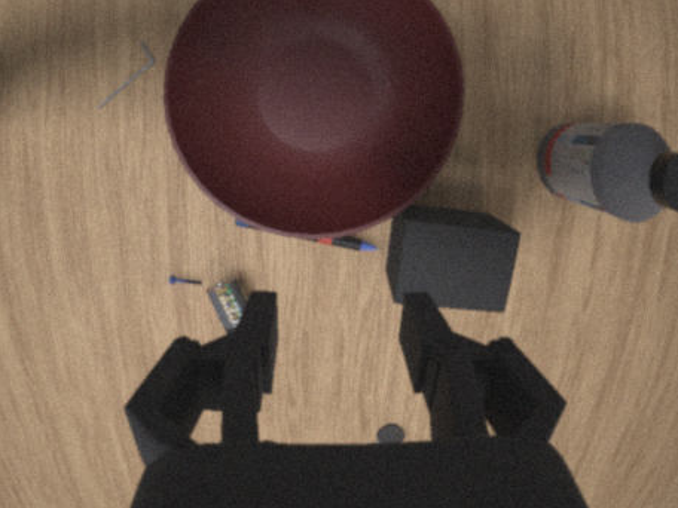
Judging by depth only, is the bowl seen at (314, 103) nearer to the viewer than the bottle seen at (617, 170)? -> No.
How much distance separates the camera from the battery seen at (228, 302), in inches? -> Looks like 11.9 in.
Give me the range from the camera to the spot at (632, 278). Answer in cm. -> 31.8 cm or so.
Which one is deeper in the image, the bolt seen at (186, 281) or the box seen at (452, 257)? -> That's the bolt.
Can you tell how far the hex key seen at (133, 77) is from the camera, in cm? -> It's roughly 28.1 cm from the lens.
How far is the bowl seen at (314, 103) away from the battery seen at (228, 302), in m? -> 0.153 m
